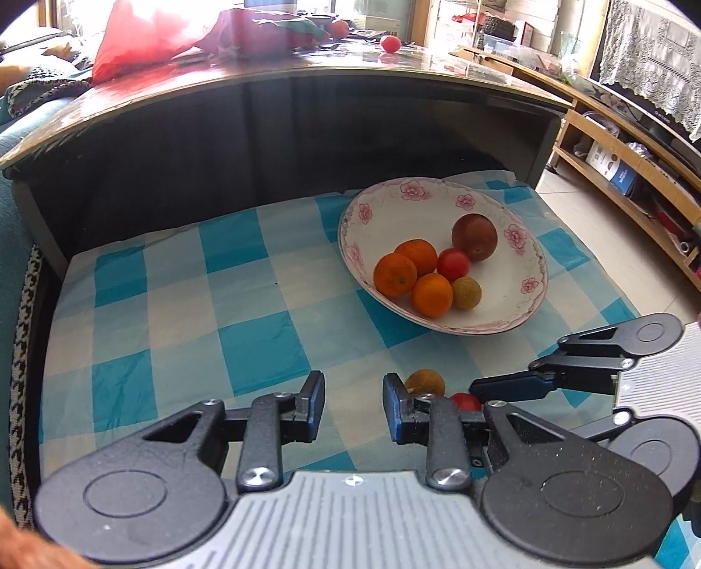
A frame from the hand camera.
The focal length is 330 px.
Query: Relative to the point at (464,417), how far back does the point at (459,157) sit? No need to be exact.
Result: approx. 24 cm
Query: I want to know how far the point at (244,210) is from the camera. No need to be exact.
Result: approx. 28 cm
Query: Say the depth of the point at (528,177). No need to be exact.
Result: approx. 41 cm
